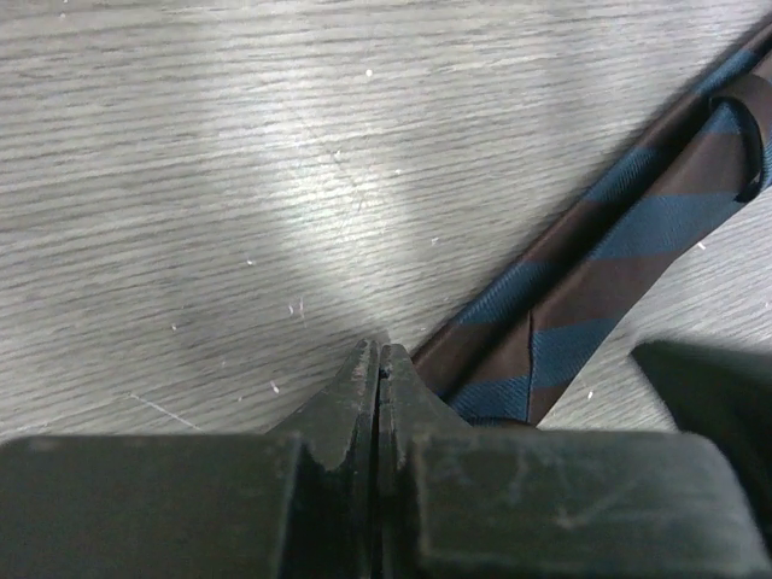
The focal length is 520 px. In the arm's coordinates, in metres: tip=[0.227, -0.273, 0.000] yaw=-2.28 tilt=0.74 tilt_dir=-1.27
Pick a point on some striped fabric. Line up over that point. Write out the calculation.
Striped fabric: at (506, 355)
Spot straight below the gripper: (374, 355)
Gap right in the image ≈ 0.039 m
Gap up in the image ≈ -0.003 m
Image right, in the arm's axes = (cos(yaw), sin(yaw)) = (cos(-2.28), sin(-2.28)) = (-0.651, -0.759)
Image up, in the arm's axes = (-sin(yaw), cos(yaw)) = (0.759, -0.651)
Move = gap right × image right + gap up × image up = 0.039 × (-0.651, -0.759) + (-0.003) × (0.759, -0.651) = (-0.028, -0.028) m
New position = tip + move = (0.227, -0.273) + (-0.028, -0.028) = (0.199, -0.301) m
Length of the move = √((-0.028)² + (-0.028)²) = 0.040 m
Lined up before the move (within 0.02 m)? 0.040 ≥ 0.02, so no
